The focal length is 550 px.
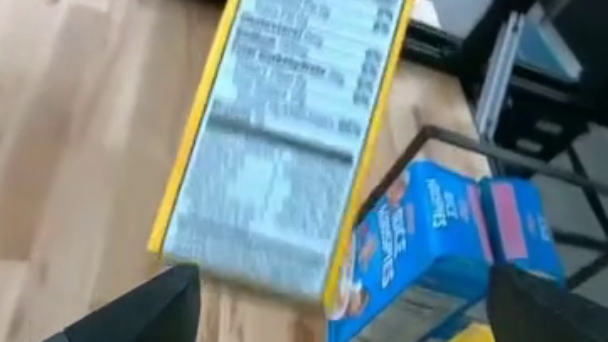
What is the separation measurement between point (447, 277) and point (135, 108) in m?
0.32

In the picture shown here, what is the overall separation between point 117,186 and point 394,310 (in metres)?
0.24

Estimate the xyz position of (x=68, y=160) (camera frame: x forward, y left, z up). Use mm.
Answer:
(421, 183, 8)

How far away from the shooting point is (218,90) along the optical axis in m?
0.13

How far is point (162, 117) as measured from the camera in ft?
1.60

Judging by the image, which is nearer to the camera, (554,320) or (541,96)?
(554,320)

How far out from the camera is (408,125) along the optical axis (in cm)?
63.2

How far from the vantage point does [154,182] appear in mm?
440

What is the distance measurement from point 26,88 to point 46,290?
18.5 cm

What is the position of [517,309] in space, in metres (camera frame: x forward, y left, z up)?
(0.092, -0.036, -0.024)

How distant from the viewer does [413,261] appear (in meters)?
0.28

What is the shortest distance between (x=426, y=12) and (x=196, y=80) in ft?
1.43

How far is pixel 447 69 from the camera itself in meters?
0.74

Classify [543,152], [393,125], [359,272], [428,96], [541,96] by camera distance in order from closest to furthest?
1. [359,272]
2. [393,125]
3. [428,96]
4. [541,96]
5. [543,152]

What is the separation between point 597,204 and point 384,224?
230.2 cm

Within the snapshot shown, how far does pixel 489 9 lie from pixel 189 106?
1.317 ft

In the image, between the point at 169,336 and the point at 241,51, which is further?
the point at 241,51

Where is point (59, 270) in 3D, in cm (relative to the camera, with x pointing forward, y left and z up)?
(36.4, 16.5, -6.7)

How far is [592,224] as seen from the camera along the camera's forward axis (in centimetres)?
221.6

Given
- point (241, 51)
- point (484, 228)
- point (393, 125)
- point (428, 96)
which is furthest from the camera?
point (428, 96)

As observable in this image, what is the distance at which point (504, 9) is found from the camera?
67.0cm

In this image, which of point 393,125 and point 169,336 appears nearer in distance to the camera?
point 169,336

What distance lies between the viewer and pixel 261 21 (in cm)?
13.0
